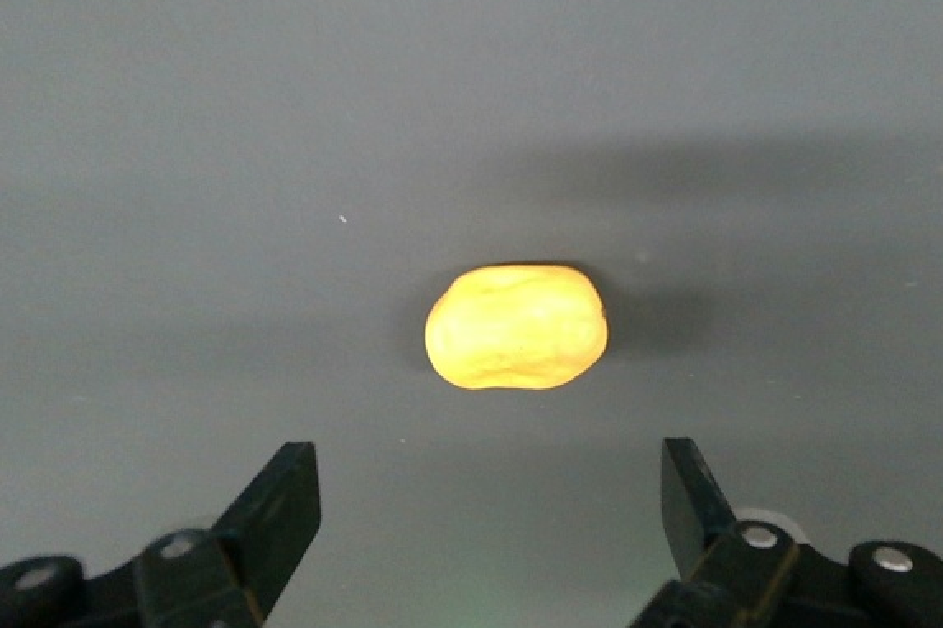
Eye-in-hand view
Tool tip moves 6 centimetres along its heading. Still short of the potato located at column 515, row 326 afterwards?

yes

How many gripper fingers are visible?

Two fingers

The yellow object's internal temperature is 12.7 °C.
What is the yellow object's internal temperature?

Its internal temperature is 12.7 °C.

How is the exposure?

The yellow object looks very bright and partly overexposed, while the rest of the scene is dimmer.

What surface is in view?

It is a plain, smooth grey surface.

